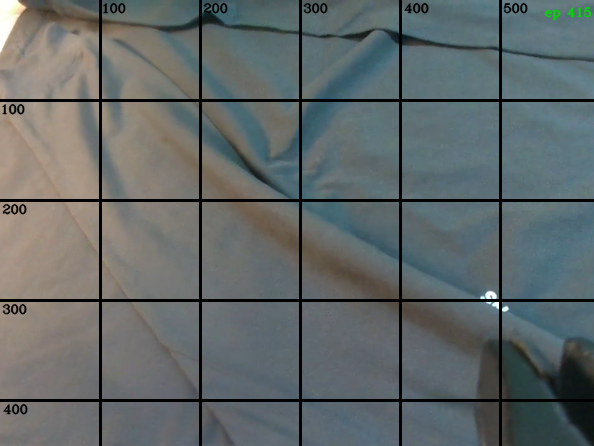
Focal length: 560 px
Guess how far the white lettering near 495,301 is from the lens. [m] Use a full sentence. Measured from the camera, the white lettering near 495,301 is 0.330 meters away.
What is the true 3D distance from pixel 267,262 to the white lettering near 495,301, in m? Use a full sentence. Pixel 267,262 and the white lettering near 495,301 are 0.149 meters apart.
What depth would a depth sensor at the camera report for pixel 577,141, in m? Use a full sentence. The distance from the camera to pixel 577,141 is 0.366 meters.
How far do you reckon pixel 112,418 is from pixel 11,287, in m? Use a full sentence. Between pixel 112,418 and pixel 11,287, the distance is 0.141 meters.
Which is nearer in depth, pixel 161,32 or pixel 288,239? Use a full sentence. When pixel 161,32 and pixel 288,239 are compared by distance to the camera, the closer is pixel 288,239.
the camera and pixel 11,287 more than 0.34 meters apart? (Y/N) Y.
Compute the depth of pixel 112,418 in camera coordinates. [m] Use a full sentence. In camera coordinates, pixel 112,418 has a depth of 0.355 meters.
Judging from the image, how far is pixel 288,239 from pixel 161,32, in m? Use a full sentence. Taking depth into account, pixel 288,239 and pixel 161,32 are 0.249 meters apart.
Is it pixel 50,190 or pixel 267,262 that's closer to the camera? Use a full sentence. Out of pixel 50,190 and pixel 267,262, closest to the camera is pixel 267,262.
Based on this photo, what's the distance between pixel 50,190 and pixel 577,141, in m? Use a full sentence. Pixel 50,190 and pixel 577,141 are 0.396 meters apart.
